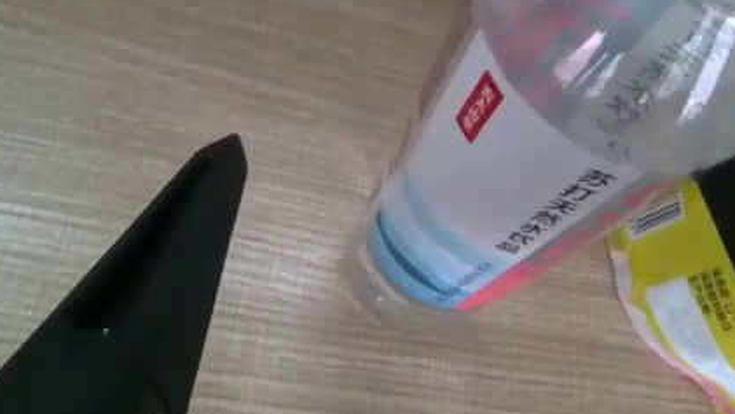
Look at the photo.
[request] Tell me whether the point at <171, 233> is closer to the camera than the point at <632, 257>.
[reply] Yes
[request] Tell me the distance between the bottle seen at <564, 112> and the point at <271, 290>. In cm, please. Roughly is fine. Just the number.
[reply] 15
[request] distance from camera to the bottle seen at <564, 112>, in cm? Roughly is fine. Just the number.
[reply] 9
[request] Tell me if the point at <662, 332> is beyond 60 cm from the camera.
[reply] No
